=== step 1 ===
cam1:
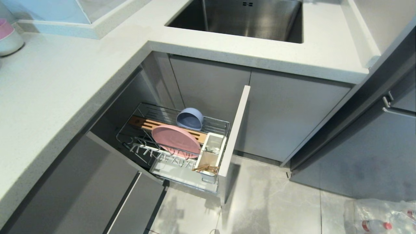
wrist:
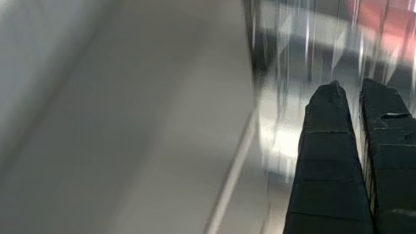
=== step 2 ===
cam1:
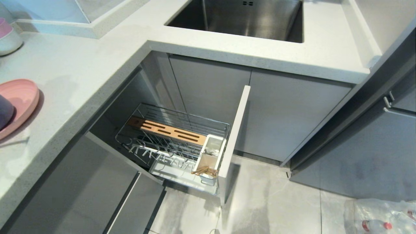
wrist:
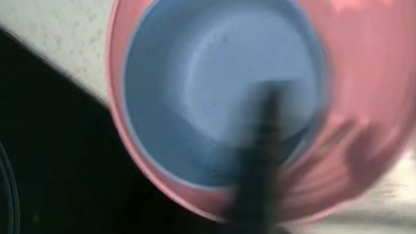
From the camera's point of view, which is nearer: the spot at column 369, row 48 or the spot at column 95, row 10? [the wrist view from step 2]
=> The spot at column 369, row 48
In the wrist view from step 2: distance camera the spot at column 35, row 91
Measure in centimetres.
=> 37.0 cm
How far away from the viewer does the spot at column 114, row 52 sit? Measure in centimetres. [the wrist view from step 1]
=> 25.7 cm
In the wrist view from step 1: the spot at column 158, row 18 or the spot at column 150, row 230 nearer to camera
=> The spot at column 158, row 18
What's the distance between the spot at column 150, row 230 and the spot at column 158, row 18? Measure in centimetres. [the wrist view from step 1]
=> 15.5 cm
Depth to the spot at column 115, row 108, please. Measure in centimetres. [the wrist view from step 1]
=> 27.4 cm
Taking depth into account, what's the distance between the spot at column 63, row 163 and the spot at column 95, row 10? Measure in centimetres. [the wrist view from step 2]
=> 10.5 cm
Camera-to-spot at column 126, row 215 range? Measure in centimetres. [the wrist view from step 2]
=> 33.6 cm
